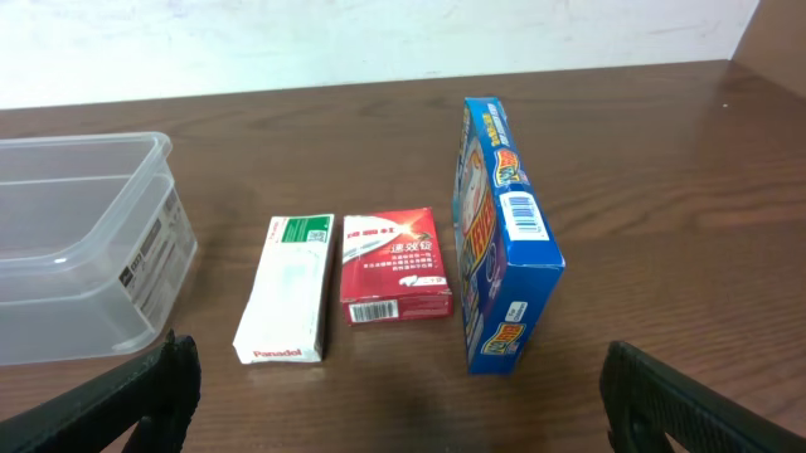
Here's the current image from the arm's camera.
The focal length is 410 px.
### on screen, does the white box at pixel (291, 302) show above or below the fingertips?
The white box at pixel (291, 302) appears above the fingertips in the shot.

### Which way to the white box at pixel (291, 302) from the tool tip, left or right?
Should be left.

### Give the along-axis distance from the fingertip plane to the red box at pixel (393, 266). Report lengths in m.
Approx. 0.165 meters.

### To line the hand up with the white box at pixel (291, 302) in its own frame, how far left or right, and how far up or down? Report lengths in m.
Move the gripper 0.071 meters to the left and 0.085 meters down.

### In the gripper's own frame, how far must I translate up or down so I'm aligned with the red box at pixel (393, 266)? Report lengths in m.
The gripper's vertical error to the red box at pixel (393, 266), expressed in its own frame, is 0.067 meters down.

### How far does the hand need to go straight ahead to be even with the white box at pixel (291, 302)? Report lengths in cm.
Looks like 14.8 centimeters.

